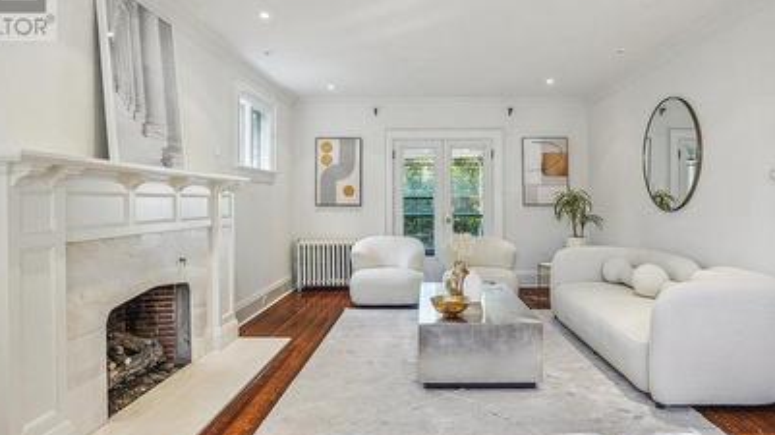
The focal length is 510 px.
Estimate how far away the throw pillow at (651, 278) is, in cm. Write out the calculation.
Endpoints: (631, 280), (670, 280)
Real size ≈ 30.7 cm
Size in pixels = 670 − 631 = 39 px
Distance = focal length × real size / size in pixels = 510 × 30.7 / 39 = 401.5 cm
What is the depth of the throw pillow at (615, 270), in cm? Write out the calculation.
Endpoints: (601, 271), (633, 271)
Real size ≈ 28.8 cm
Size in pixels = 633 − 601 = 32 px
Distance = focal length × real size / size in pixels = 510 × 28.8 / 32 = 459.0 cm
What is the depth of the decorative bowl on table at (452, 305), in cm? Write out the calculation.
Endpoints: (431, 301), (469, 303)
Real size ≈ 25.3 cm
Size in pixels = √((469 − 431)² + (303 − 301)²) = 38 px
Distance = focal length × real size / size in pixels = 510 × 25.3 / 38 = 339.6 cm
